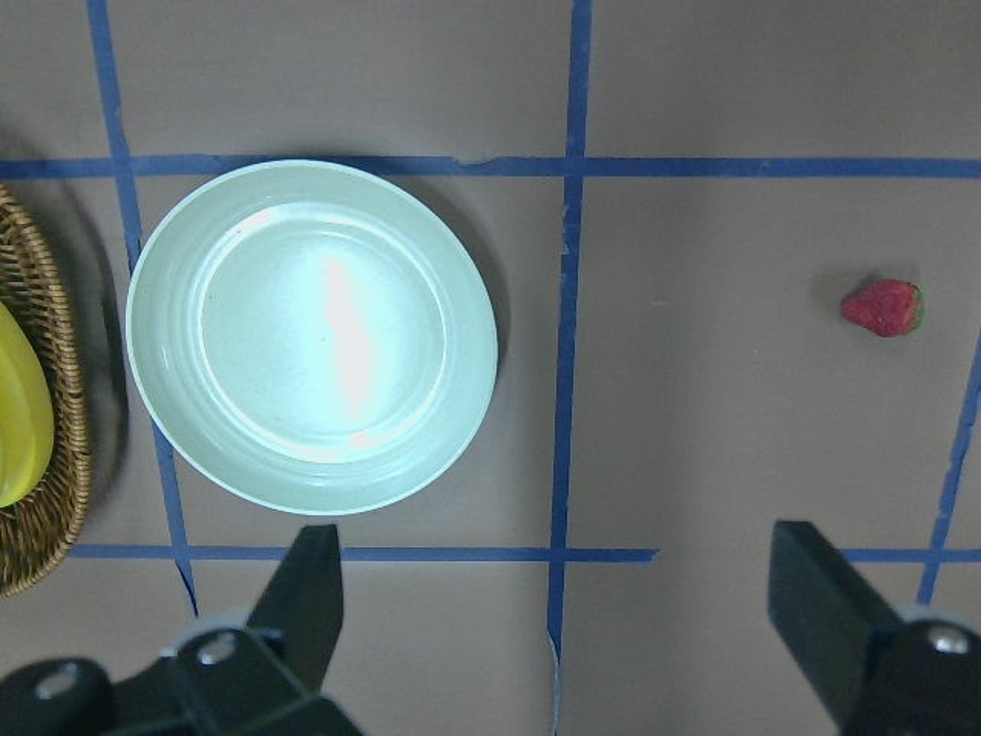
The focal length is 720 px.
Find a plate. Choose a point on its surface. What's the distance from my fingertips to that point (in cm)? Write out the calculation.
Where the fingertips would meet: at (553, 540), depth ~ 15.9 cm
Plate: at (311, 338), depth ~ 39.8 cm
Ahead = object depth - fingertip depth = 39.8 - 15.9 = 23.9 cm
Right of the fingertips ~ -11.7 cm
Down from the fingertips ~ -5.4 cm
Total distance = sqrt(ahead**2 + right**2 + down**2) = sqrt(23.9**2 + (-11.7)**2 + (-5.4)**2) = 27.2 cm
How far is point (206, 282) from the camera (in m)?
0.38
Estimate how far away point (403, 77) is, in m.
0.36
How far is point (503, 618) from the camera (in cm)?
46.7
